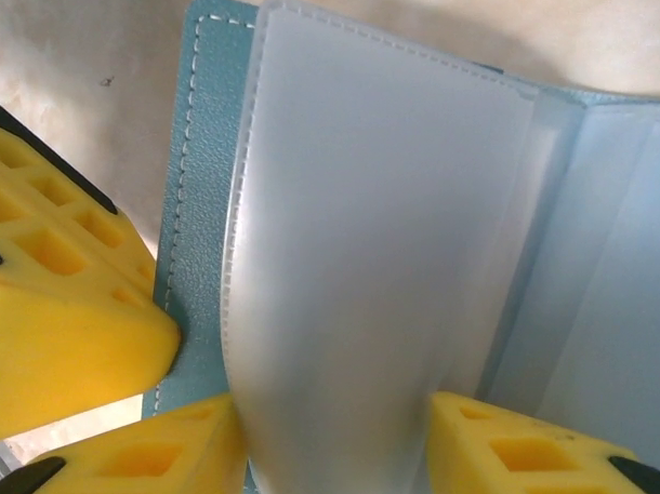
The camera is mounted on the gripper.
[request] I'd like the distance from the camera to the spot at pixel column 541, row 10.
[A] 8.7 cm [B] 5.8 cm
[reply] A
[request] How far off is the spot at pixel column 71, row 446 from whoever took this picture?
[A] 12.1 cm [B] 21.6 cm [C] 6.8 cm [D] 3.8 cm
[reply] C
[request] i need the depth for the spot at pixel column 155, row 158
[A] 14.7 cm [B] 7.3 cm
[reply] A
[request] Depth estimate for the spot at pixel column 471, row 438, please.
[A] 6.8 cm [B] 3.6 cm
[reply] A
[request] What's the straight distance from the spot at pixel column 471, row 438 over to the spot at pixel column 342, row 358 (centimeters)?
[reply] 2.7 cm.
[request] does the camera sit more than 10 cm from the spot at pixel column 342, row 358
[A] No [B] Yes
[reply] A
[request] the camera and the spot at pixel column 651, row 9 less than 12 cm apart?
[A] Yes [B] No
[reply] A
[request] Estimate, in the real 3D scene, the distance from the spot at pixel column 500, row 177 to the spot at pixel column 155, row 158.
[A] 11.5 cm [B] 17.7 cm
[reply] A
